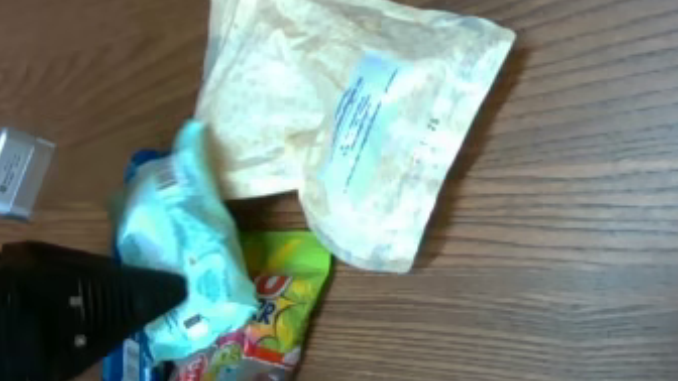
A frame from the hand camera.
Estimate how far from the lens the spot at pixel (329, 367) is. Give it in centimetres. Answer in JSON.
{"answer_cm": 41.2}
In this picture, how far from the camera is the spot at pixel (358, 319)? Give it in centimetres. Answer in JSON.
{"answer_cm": 40.2}
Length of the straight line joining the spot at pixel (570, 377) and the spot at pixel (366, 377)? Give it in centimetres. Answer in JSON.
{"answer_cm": 12.5}
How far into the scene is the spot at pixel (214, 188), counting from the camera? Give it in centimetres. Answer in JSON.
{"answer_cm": 41.6}
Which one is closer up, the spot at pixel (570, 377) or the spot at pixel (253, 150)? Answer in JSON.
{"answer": "spot at pixel (570, 377)"}
